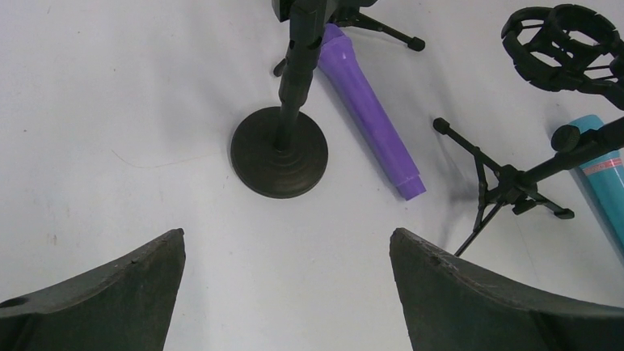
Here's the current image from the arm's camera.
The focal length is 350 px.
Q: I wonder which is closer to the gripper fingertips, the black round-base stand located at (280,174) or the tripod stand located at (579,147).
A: The black round-base stand.
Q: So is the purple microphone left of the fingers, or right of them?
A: Right.
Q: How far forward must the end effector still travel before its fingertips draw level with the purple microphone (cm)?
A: 29.9 cm.
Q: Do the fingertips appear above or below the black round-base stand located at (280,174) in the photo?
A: Below.
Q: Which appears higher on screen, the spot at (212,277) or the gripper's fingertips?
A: The gripper's fingertips.
